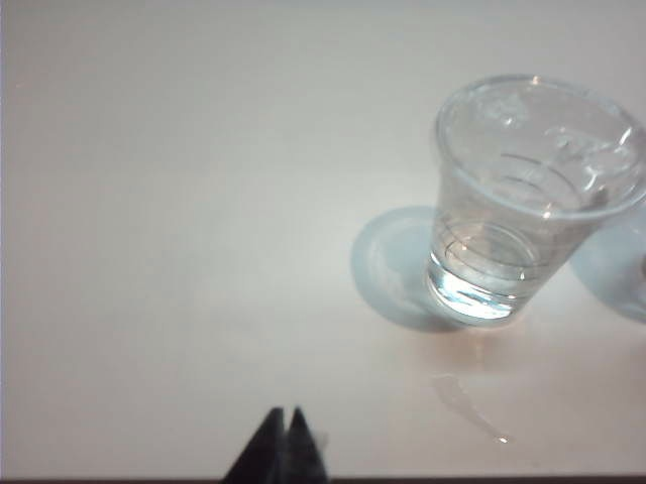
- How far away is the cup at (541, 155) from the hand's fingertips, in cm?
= 17
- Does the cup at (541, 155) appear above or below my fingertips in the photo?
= above
